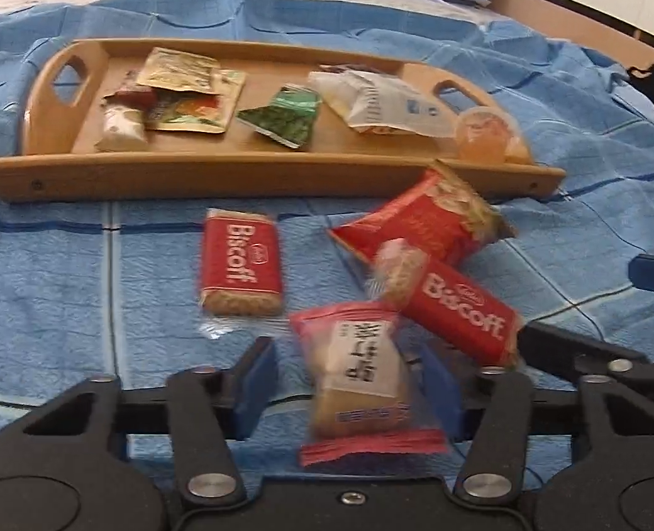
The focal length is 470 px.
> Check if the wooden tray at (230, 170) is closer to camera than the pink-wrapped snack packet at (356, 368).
No.
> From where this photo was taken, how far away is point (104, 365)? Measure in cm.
15.5
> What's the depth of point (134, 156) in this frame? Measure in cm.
22.3
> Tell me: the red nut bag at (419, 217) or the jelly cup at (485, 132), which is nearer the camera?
red nut bag
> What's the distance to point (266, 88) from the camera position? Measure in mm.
378
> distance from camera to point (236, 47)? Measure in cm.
42.2
